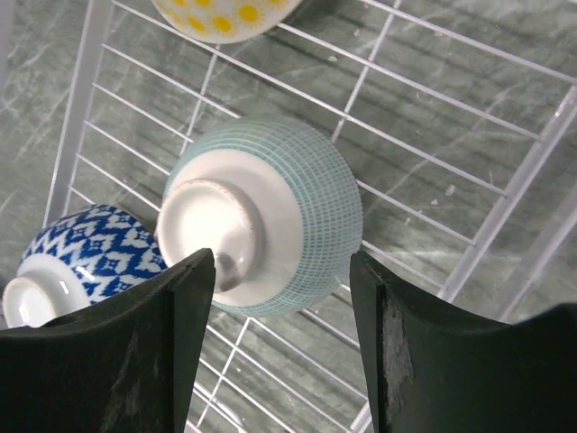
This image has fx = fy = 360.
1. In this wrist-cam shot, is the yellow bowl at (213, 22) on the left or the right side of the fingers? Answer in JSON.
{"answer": "left"}
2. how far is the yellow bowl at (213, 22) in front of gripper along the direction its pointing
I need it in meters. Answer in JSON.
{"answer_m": 0.111}
